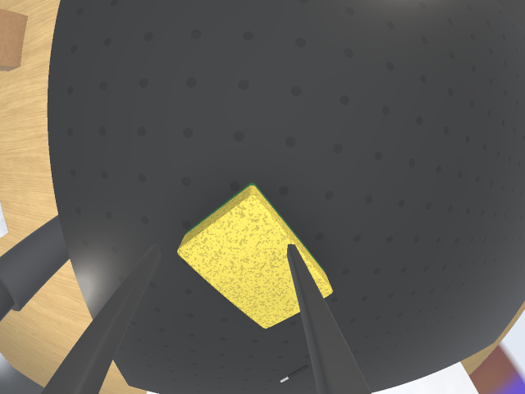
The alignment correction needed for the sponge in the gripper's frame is 16 mm to the right and 24 mm down.
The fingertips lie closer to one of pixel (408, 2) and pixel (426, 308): pixel (408, 2).
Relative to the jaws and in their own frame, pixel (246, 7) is 12 mm to the right, 143 mm up and 62 mm forward.
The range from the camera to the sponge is 153 mm.
